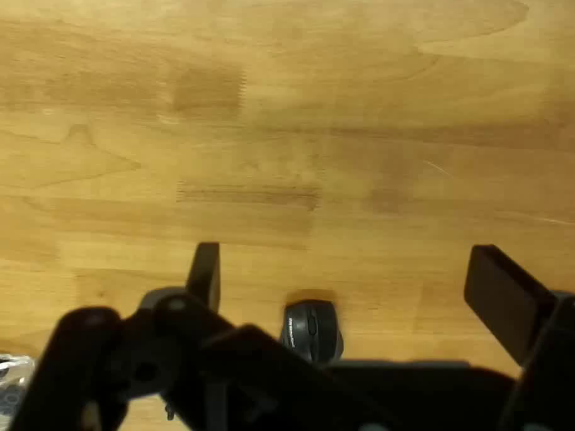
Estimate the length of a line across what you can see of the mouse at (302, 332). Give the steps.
Real size ≈ 6.1 cm
Edge pixels: (281, 332), (340, 332)
Size in the image = 340 - 281 = 59 px
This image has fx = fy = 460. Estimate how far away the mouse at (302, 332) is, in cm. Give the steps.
Depth = focal length · real size / size in the image = 460 · 6.1 / 59 = 47.6 cm
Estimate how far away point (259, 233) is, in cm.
45.6
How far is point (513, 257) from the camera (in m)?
0.484
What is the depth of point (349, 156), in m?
0.425
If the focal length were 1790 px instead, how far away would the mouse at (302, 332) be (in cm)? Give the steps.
Depth = focal length · real size / size in the image = 1790 · 6.1 / 59 = 185.1 cm
